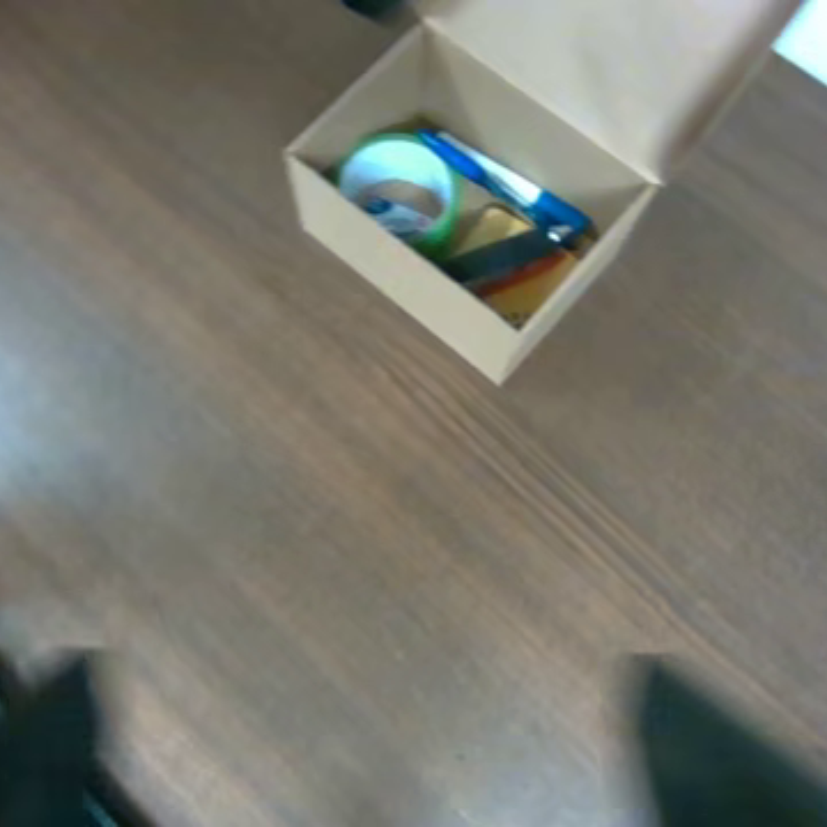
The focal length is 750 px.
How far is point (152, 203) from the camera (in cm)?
57.9
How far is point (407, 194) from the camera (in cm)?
56.8
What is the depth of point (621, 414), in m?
0.525
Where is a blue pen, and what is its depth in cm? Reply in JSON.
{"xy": [552, 214], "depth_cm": 53.3}
